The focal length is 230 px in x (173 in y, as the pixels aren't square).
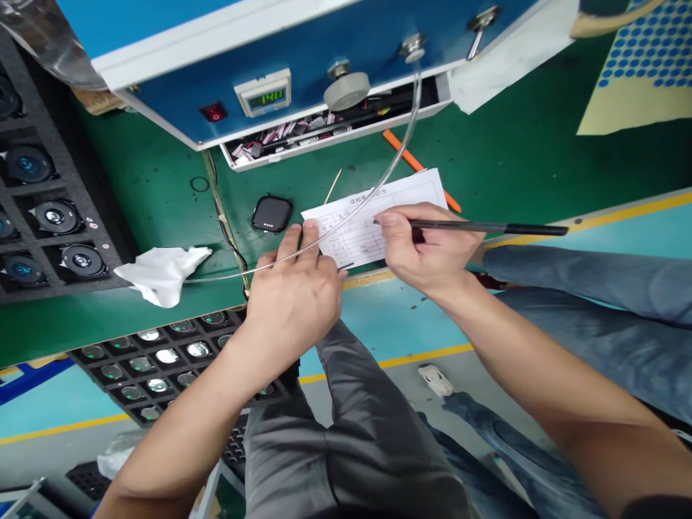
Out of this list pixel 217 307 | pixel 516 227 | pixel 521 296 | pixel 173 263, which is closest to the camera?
pixel 516 227

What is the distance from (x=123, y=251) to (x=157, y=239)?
4.0cm

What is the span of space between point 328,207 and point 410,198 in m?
0.083

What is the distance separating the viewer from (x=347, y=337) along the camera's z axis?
0.783m

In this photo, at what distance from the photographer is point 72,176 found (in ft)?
0.514

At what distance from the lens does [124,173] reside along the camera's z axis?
19.7cm

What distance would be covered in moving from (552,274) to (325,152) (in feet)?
2.581

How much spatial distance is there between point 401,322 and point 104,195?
127.0 cm

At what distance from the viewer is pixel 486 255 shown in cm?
95.2

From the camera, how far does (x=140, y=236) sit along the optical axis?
0.219 metres

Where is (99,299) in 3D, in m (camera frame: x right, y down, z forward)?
(-0.315, 0.069, 0.226)

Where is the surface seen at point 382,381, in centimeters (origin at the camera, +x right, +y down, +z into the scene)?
(7.7, 37.6, 57.8)

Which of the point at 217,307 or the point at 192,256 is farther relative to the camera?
the point at 217,307

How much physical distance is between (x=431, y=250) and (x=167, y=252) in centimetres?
27.2

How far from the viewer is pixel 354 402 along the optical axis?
51.1 cm

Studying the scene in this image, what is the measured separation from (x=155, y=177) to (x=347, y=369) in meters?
0.687

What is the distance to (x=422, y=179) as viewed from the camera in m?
0.261

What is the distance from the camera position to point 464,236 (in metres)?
0.213

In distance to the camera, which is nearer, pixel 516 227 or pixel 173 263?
pixel 516 227

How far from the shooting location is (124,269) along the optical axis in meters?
0.185

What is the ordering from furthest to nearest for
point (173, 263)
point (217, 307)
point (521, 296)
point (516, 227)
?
point (521, 296) > point (217, 307) > point (173, 263) > point (516, 227)

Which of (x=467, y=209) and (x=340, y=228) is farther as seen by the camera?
(x=467, y=209)

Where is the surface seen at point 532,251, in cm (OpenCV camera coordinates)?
(51.0, -2.8, 84.6)
